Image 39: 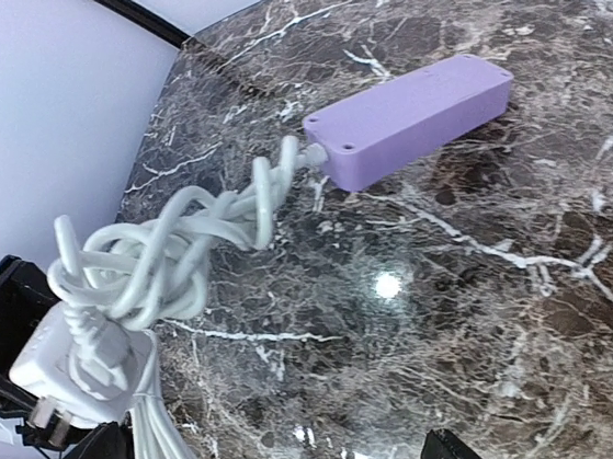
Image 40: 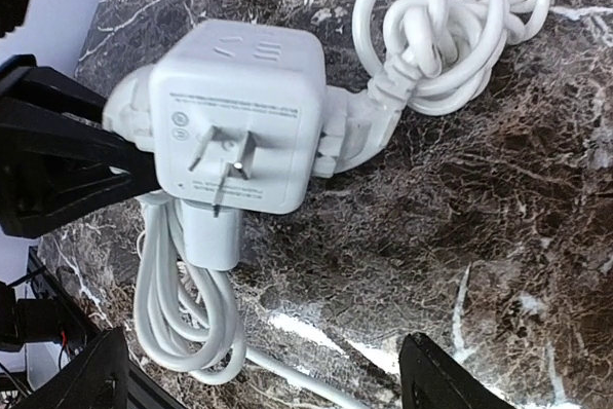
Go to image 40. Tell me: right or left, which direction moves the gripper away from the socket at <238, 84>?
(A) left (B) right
B

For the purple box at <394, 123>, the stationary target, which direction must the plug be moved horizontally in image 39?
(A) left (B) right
B

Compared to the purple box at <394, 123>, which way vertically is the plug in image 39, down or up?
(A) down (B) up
A

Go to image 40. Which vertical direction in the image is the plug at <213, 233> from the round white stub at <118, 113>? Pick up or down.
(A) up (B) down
B

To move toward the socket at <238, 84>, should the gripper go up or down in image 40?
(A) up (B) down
A

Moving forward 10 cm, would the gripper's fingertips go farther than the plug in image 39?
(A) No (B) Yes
B

